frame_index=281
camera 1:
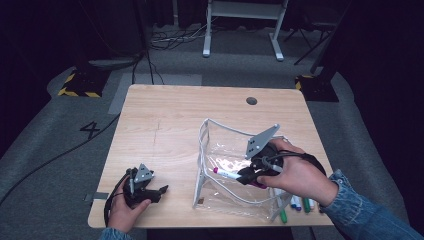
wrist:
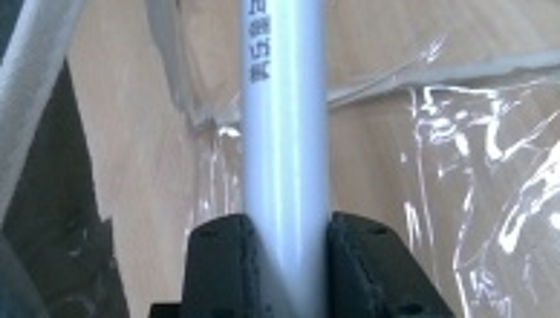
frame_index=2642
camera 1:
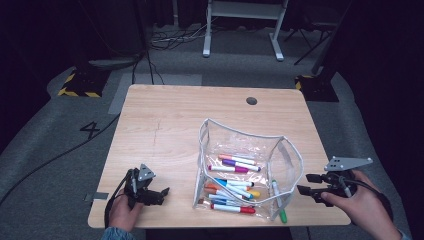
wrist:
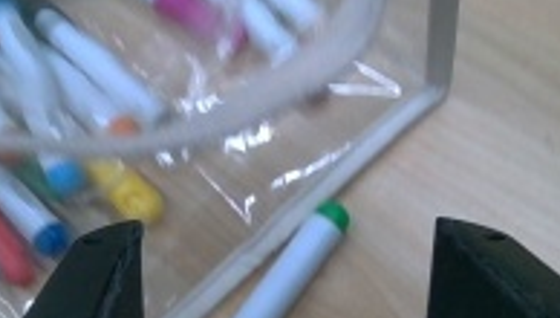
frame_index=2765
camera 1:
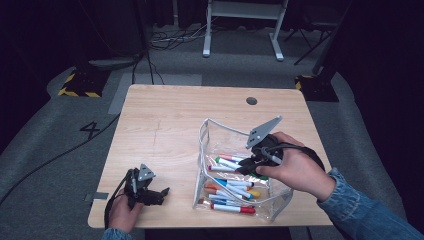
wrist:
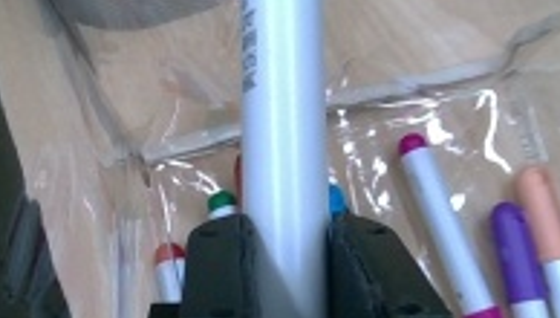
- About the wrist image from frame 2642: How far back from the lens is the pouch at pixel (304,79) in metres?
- 0.285 m.
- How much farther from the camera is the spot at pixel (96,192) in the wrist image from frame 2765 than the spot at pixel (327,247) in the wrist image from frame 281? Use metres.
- 0.196 m.
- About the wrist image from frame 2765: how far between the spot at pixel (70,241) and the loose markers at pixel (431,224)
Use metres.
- 0.176 m.
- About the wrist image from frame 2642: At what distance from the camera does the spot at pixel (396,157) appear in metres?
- 0.266 m.
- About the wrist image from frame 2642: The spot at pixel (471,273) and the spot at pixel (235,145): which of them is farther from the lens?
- The spot at pixel (235,145).
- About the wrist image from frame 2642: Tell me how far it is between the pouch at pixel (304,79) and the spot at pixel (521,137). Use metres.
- 0.094 m.
